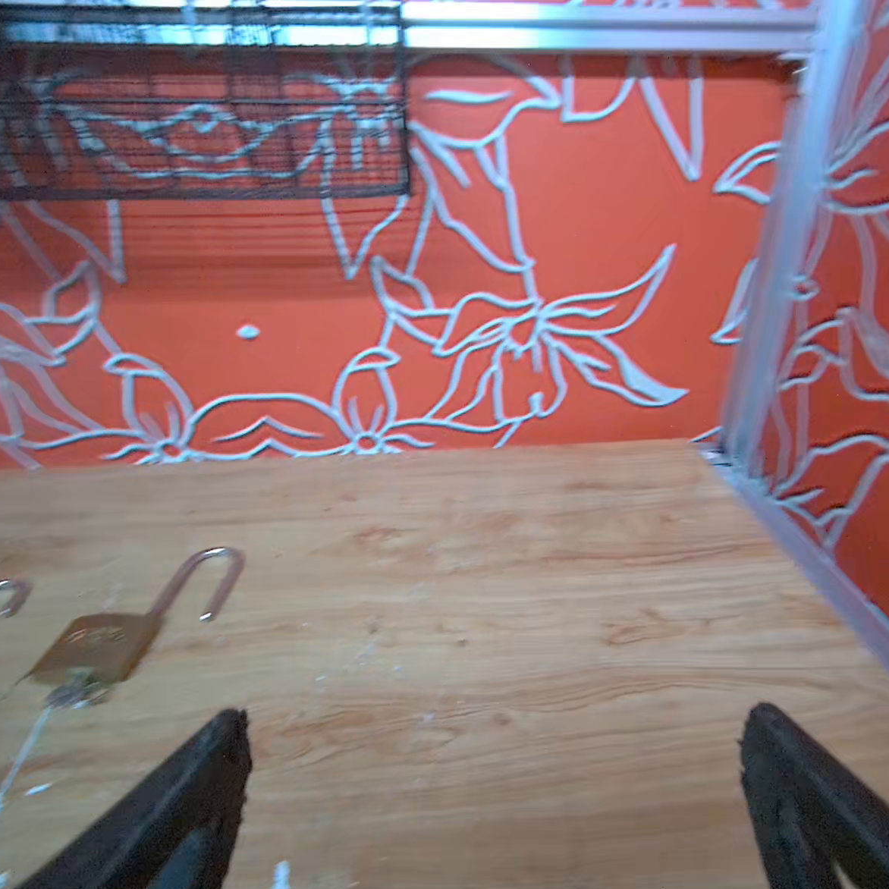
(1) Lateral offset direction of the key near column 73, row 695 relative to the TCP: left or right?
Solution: left
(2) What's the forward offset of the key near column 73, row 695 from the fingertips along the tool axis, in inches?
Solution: 6.6
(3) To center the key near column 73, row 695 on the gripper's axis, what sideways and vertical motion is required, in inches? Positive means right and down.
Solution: (-10.7, 7.9)
